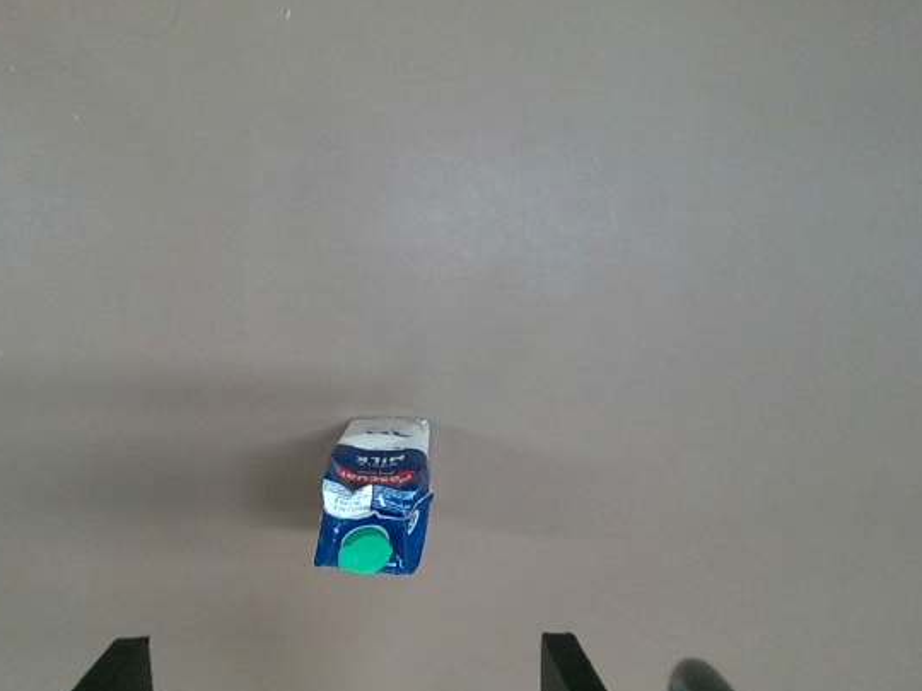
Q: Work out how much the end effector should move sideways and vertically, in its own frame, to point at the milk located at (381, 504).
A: Right by 0.8 centimeters, then down by 3.4 centimeters.
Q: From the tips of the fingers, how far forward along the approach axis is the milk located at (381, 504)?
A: Approx. 25.9 centimeters.
